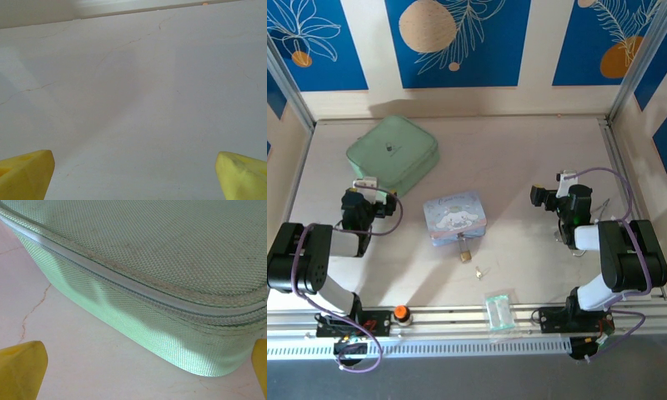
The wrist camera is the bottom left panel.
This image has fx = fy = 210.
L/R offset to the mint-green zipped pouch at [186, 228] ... right by 0.9 in
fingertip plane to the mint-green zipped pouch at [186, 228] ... 1.8 in
